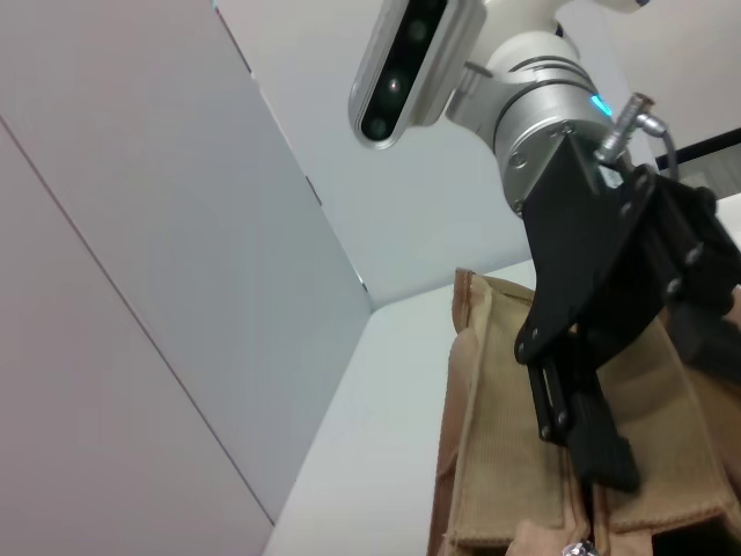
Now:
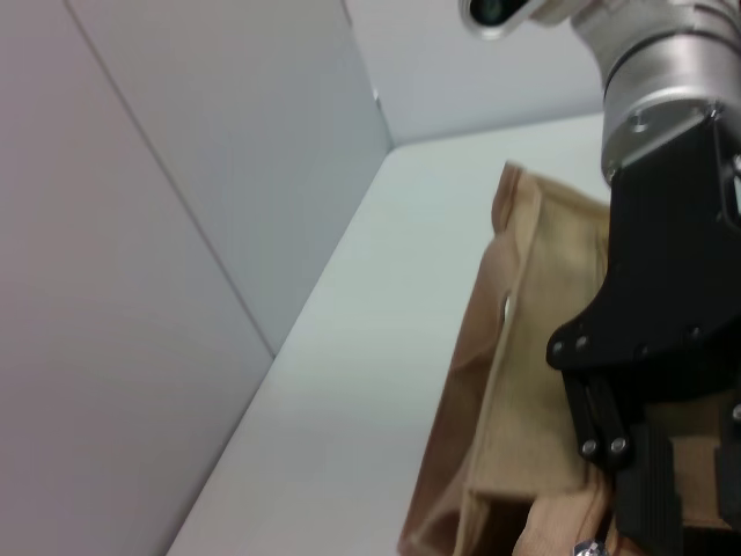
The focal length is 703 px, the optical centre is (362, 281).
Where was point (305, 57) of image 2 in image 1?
[279, 235]
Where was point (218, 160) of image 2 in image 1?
[203, 330]
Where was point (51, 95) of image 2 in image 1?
[41, 279]
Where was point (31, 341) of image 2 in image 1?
[22, 514]
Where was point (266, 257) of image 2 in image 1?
[258, 421]
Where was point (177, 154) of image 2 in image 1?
[163, 326]
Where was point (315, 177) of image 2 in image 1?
[300, 341]
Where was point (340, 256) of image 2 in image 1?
[334, 415]
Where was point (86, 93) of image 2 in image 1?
[73, 276]
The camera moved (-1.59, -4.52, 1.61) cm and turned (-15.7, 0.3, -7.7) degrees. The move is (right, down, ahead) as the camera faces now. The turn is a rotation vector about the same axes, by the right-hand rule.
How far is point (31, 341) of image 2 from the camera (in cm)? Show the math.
Match in image 1: (22, 514)
Lens distortion: small
Without the rotation = (22, 514) rotated by (15.7, -0.3, 7.7) degrees = (17, 269)
Shift in y = 269 - 341 = -72 px
Pixels from centre = 269 - 281 = -12 px
Depth = (focal length · move down - pixels from centre · move ahead) / shift = (703 · (-4.52) - (-12) · 1.61) / (-72) = (-3177.56 - (-19.32)) / (-72) = -3158.24 / (-72) = 43.9 cm
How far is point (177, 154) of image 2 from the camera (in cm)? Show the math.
Match in image 1: (163, 326)
Lens distortion: small
Without the rotation = (163, 326) rotated by (15.7, -0.3, 7.7) degrees = (163, 103)
Shift in y = 103 - 154 = -51 px
Pixels from centre = 103 - 281 = -178 px
Depth = (focal length · move down - pixels from centre · move ahead) / shift = (703 · (-4.52) - (-178) · 1.61) / (-51) = (-3177.56 - (-286.58)) / (-51) = -2890.98 / (-51) = 56.7 cm
